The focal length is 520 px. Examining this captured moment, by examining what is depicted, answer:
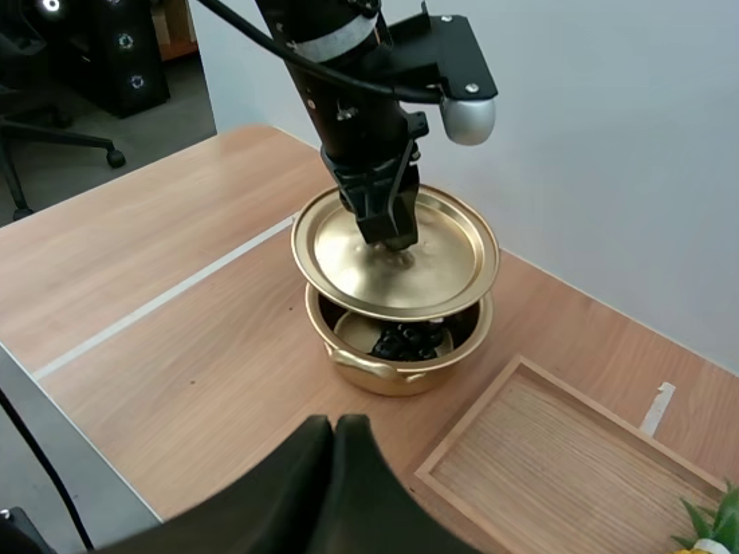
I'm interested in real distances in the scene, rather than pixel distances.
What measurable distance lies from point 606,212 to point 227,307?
0.395 m

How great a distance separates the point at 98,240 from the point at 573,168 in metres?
0.522

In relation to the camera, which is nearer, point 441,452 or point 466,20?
point 466,20

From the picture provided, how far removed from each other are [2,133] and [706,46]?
188.6 centimetres

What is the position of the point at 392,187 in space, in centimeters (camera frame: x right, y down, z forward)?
(1.5, -5.7, 33.5)

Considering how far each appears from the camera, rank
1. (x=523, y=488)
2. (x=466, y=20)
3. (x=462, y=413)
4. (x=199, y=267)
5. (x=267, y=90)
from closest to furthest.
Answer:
(x=466, y=20) < (x=523, y=488) < (x=462, y=413) < (x=199, y=267) < (x=267, y=90)

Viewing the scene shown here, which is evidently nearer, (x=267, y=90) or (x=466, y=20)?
(x=466, y=20)

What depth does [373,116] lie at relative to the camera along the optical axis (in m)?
0.312

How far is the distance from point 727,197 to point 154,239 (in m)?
0.581

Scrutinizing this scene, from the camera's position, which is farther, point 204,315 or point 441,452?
point 204,315

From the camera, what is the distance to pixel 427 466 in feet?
1.302

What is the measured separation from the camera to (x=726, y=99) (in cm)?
38.8

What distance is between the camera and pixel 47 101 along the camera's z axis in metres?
2.094

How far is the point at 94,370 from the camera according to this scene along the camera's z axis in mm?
479

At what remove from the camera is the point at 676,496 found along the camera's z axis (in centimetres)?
39.9

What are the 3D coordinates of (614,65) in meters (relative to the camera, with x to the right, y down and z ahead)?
(0.207, -0.179, 0.430)

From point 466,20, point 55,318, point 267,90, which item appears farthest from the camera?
point 267,90

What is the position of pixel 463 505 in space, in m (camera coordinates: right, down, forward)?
(0.070, 0.170, 0.376)

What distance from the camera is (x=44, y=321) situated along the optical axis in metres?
0.518

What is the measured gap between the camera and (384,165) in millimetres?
341

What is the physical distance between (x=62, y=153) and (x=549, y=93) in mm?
1957

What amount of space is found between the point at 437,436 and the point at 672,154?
12.47 inches

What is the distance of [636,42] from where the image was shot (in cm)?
41.0
